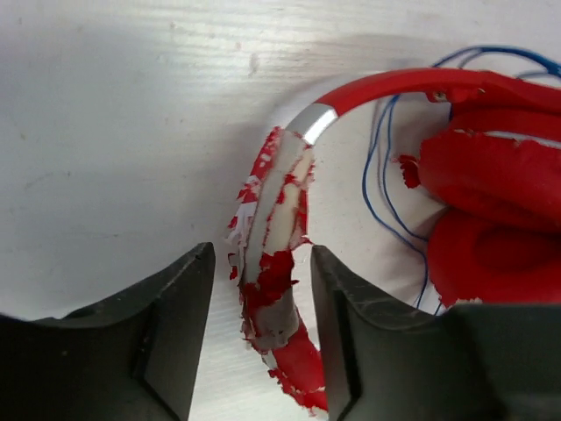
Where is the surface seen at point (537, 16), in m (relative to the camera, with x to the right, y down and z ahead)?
(0.139, -0.104, 0.180)

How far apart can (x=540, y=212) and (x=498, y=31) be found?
3.94 inches

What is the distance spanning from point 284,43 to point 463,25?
94 millimetres

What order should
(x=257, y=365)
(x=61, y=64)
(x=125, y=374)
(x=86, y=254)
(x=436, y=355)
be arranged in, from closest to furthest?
(x=436, y=355) < (x=125, y=374) < (x=61, y=64) < (x=86, y=254) < (x=257, y=365)

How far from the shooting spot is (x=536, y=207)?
137 millimetres

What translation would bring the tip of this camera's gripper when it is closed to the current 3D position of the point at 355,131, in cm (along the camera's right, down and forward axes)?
(4.5, -5.7, 1.7)

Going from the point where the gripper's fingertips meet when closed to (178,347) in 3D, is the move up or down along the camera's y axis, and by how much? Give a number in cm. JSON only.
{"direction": "down", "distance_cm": 2.3}

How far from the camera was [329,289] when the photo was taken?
0.100 meters

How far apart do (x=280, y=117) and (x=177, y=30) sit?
2.06 inches

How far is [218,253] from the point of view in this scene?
6.48 inches

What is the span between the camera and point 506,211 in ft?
0.491

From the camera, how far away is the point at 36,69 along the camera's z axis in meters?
0.116

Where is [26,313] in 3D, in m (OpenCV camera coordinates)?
(-0.104, 0.042, 0.144)

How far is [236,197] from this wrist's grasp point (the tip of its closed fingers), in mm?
28

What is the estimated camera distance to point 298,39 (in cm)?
14.2

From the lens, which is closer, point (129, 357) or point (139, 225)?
point (129, 357)

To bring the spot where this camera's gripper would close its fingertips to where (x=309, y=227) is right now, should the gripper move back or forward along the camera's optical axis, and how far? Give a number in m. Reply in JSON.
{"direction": "forward", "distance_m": 0.028}

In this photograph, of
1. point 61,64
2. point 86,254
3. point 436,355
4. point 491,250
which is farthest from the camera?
point 491,250

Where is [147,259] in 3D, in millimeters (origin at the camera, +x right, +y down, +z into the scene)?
(-56, 20, 153)

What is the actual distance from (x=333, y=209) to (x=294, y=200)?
2.50 inches

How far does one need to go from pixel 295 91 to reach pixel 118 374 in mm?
126

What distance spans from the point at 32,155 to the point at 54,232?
3.1cm

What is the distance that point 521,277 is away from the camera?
0.152m

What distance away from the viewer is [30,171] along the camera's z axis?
0.412ft

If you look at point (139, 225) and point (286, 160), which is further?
point (139, 225)

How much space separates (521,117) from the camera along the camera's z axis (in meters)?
0.135

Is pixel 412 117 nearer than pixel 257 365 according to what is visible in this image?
Yes
